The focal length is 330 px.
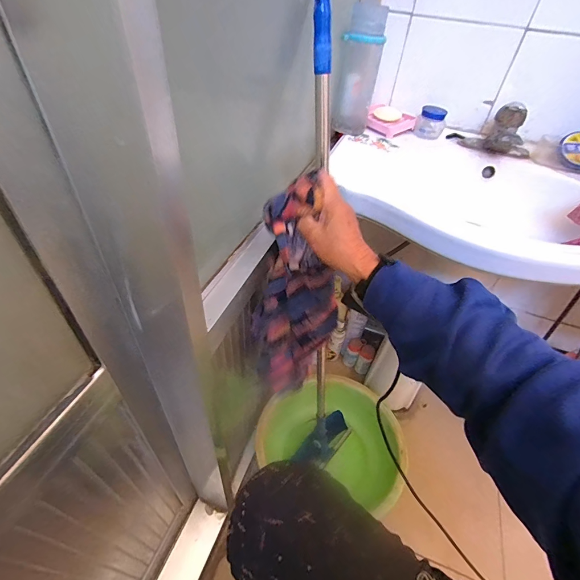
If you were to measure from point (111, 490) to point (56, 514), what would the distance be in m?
0.088

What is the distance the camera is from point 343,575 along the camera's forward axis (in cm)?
37.4

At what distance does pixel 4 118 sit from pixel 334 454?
923mm

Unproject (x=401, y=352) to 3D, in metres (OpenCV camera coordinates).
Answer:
(0.129, 0.073, 0.385)

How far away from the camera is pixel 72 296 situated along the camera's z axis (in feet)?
0.921

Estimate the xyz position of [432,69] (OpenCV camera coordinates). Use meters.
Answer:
(0.297, -0.459, 0.697)

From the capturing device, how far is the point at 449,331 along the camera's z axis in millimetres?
337

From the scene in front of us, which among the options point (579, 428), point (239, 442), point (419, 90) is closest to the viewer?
point (579, 428)

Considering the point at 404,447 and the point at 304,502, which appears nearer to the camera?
the point at 304,502

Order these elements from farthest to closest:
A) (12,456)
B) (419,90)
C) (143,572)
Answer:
(419,90) → (143,572) → (12,456)

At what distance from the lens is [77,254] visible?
0.885 ft

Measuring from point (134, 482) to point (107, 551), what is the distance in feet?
0.336

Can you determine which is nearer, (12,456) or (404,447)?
(12,456)

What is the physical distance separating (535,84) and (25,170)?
0.895 m

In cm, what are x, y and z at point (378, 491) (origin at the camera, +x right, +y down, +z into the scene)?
(22.6, 51.8, 85.9)

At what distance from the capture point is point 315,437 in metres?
0.847

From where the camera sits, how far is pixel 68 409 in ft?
1.045

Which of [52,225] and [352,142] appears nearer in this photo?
[52,225]

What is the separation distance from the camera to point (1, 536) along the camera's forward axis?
28.8cm

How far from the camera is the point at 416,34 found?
0.665 m

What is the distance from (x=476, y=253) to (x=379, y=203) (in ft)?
0.490

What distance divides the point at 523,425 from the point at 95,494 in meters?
0.468

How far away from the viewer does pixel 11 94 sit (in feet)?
0.633
